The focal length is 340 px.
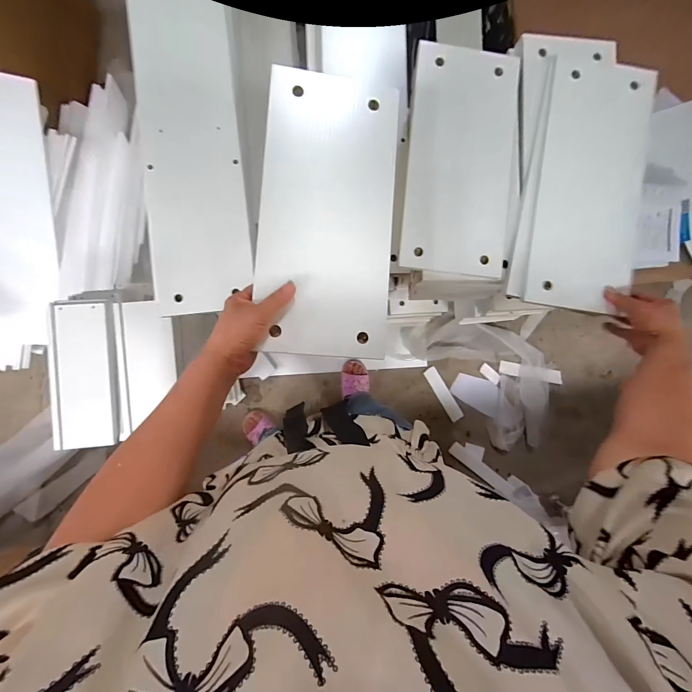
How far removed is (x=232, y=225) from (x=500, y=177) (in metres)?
0.452

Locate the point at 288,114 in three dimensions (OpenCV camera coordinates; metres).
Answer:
(-0.070, -0.286, 0.425)

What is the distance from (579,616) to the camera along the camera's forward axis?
17.3cm

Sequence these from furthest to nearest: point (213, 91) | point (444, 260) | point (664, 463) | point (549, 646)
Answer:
point (213, 91) > point (444, 260) > point (664, 463) > point (549, 646)

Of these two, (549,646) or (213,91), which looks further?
(213,91)

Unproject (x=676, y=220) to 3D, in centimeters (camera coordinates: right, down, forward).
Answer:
(117.1, -44.3, 121.9)

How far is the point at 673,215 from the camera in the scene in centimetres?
121.1

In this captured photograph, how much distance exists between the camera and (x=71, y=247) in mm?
1012

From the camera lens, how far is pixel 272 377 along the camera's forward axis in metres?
1.271

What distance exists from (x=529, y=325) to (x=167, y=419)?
54.68 inches

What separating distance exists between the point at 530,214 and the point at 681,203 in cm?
114.8

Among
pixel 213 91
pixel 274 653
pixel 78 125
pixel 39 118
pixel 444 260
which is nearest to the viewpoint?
pixel 274 653

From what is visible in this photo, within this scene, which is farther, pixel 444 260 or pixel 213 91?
pixel 213 91

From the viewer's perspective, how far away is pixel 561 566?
0.188 metres

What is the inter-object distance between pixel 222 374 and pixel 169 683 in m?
0.261

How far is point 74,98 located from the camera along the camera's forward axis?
111.1 centimetres

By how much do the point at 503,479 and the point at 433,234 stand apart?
115.0cm

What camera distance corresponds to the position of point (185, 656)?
5.72 inches

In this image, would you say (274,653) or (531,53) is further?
(531,53)

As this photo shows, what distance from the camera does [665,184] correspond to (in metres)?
1.194

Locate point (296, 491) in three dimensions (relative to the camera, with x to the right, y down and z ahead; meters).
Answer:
(-0.033, 0.095, 0.226)

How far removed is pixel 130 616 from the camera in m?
0.179

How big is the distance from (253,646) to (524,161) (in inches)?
26.70
